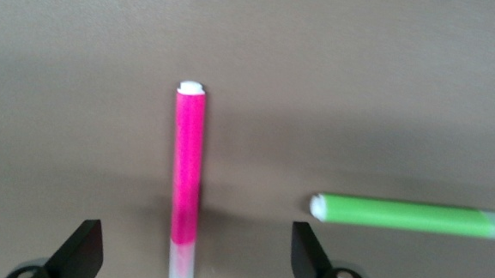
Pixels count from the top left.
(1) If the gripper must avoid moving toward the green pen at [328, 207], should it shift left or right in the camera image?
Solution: left
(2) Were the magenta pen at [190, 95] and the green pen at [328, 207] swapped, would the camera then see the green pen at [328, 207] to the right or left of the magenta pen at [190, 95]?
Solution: left
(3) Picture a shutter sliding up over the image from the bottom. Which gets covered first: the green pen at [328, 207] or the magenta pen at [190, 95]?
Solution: the green pen
